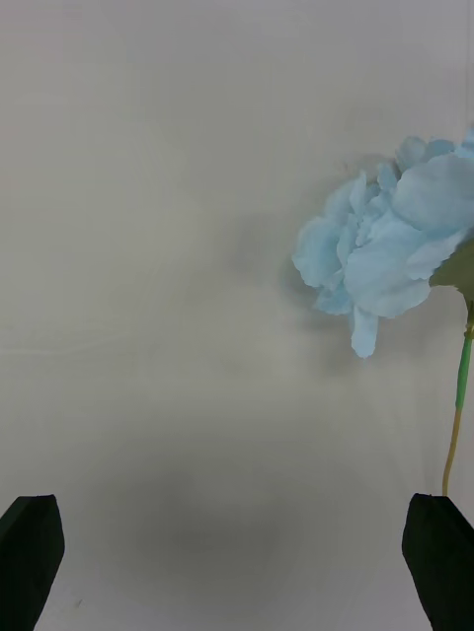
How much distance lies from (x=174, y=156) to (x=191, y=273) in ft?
0.204

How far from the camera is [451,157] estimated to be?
0.135 metres

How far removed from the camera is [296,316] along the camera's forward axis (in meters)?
0.230

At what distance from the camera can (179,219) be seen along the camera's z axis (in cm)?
20.6

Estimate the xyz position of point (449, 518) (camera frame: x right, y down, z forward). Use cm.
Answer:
(4.7, 4.5, 8.5)

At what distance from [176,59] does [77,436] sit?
20.2 centimetres

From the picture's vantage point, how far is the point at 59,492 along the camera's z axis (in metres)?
0.196

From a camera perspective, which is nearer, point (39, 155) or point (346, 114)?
point (39, 155)

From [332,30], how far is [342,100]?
0.040m

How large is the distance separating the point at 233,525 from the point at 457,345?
0.627 ft

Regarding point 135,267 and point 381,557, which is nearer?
point 135,267

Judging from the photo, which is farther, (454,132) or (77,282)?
(454,132)

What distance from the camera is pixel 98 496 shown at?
0.202 meters

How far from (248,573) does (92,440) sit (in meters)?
0.126

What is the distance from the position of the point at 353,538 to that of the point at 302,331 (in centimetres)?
14.4

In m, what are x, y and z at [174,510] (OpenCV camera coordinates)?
(-0.034, 0.109, 0.215)

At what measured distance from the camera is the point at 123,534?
208 millimetres

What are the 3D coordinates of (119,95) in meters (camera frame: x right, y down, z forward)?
(-0.058, -0.111, 0.193)

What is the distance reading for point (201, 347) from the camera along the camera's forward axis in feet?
0.702

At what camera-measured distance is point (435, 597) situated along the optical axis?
8.6 centimetres

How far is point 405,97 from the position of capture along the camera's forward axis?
0.795 feet
